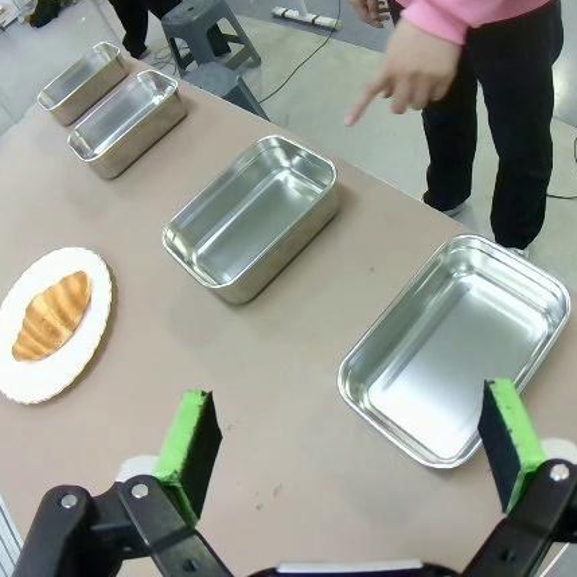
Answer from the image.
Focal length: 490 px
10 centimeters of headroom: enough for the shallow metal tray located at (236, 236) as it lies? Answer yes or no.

yes

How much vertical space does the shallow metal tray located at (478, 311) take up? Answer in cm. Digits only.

4.7

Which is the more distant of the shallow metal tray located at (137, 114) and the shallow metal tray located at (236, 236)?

shallow metal tray located at (137, 114)

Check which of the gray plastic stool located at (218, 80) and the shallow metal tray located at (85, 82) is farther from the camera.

gray plastic stool

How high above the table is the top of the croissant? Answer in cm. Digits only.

4.3

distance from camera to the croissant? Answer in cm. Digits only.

52.8

